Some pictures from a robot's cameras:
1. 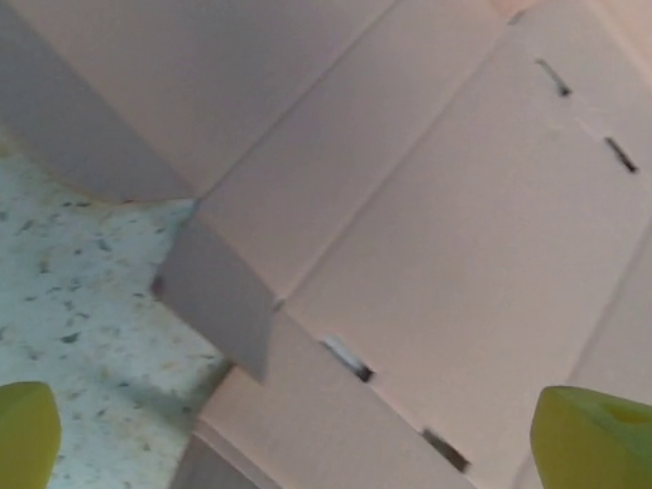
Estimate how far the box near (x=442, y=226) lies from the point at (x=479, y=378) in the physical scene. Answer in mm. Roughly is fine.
57 millimeters
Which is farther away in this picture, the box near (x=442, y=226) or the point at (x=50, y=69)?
the box near (x=442, y=226)
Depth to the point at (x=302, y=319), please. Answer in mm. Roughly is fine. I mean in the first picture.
175 millimeters
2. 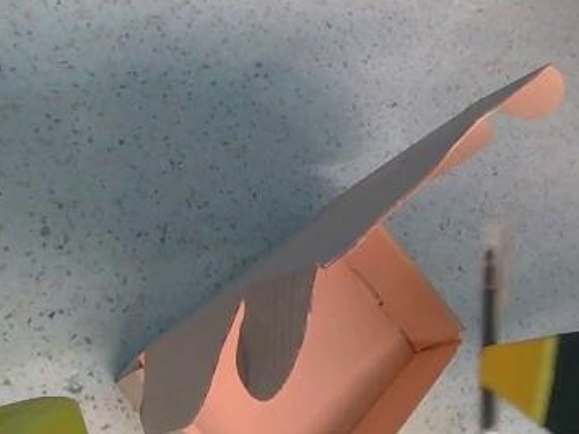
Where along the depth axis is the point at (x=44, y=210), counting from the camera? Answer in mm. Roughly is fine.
314 millimeters
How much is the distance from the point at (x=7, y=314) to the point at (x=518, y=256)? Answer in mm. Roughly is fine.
341 millimeters
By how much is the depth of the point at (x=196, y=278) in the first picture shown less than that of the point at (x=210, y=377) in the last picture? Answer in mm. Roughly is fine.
34 millimeters
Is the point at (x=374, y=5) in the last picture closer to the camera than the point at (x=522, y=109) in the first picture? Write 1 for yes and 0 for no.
0
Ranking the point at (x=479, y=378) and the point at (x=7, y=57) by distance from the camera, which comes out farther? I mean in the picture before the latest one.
the point at (x=479, y=378)
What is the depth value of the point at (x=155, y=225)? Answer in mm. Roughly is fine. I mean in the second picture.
337 millimeters
